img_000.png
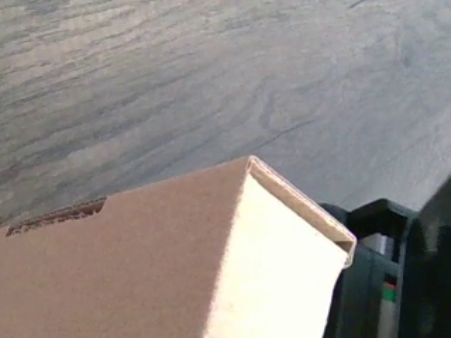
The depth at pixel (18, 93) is 0.202 m.
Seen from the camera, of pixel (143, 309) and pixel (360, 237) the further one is pixel (360, 237).
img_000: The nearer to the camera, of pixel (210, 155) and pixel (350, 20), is pixel (210, 155).
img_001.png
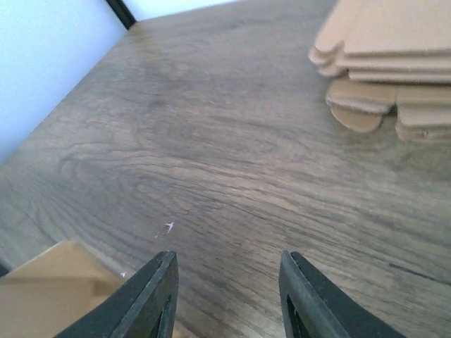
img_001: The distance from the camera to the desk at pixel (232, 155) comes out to 0.296 m.
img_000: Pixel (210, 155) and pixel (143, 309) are 0.190 m apart.
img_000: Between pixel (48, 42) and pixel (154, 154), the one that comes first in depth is pixel (48, 42).
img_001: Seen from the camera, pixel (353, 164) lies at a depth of 0.230 m.
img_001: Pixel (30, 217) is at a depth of 0.398 m.
